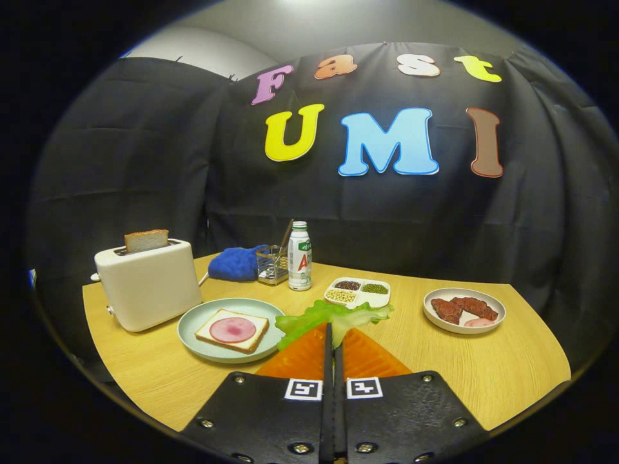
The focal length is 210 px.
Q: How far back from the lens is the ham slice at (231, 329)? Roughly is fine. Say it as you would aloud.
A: thirty-two centimetres
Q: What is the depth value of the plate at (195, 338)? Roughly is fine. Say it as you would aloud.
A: twenty-nine centimetres
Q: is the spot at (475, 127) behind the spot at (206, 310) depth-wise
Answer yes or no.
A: yes
